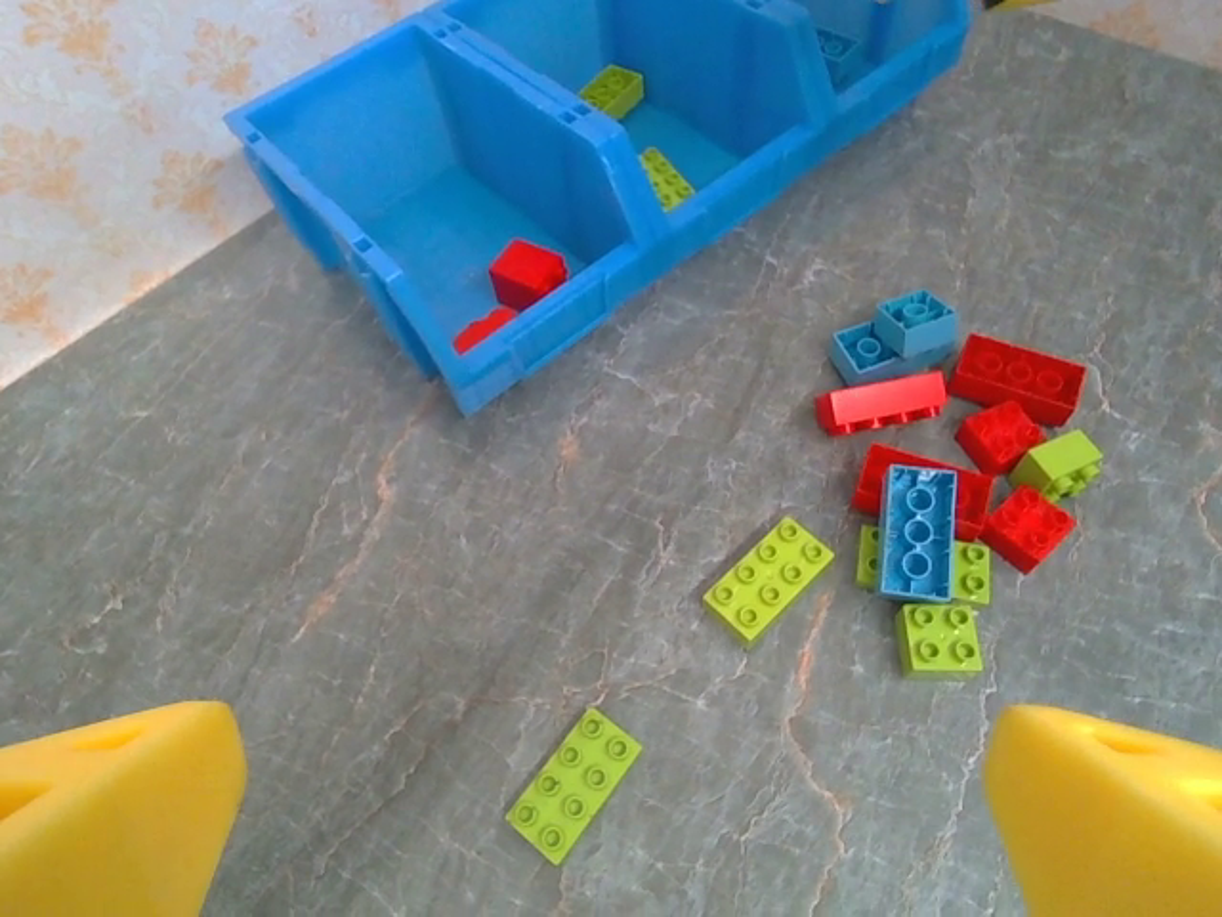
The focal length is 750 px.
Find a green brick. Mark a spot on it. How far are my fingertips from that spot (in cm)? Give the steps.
Where the fingertips would meet: at (611, 738), depth ~ 9.4 cm
Green brick: at (562, 801), depth ~ 34.2 cm
Ahead = object depth - fingertip depth = 34.2 - 9.4 = 24.8 cm
Right of the fingertips ~ -1.9 cm
Down from the fingertips ~ 12.1 cm
Distance = sqrt(ahead**2 + right**2 + down**2) = sqrt(24.8**2 + (-1.9)**2 + 12.1**2) = 27.7 cm
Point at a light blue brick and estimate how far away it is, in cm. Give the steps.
Location: (919, 495)
Edges: (915, 598), (920, 468)
Size in the image = sqrt((920 - 915)**2 + (598 - 468)**2) = 130 px
Physical size ~ 6.4 cm
Depth = focal length * physical size / size in the image = 750 * 6.4 / 130 = 36.9 cm
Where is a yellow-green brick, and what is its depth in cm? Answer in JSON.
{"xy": [617, 90], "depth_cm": 58.8}
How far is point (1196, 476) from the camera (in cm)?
39.9
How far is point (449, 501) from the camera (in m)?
0.440
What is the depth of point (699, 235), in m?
0.479
